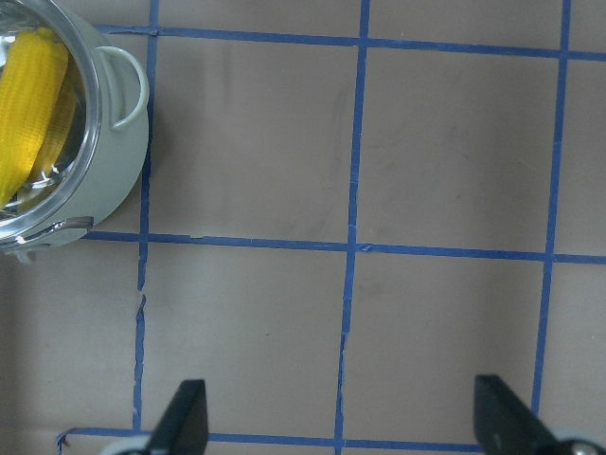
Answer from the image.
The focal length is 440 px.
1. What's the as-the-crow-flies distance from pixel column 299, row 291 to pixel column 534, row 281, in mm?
around 281 mm
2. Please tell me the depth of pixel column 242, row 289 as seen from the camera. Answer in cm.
around 52.2 cm
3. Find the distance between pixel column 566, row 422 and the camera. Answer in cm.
around 53.8 cm
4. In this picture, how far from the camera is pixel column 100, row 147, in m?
around 0.382 m
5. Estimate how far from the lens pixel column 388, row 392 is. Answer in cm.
around 53.3 cm
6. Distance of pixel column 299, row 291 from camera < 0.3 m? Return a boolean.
false
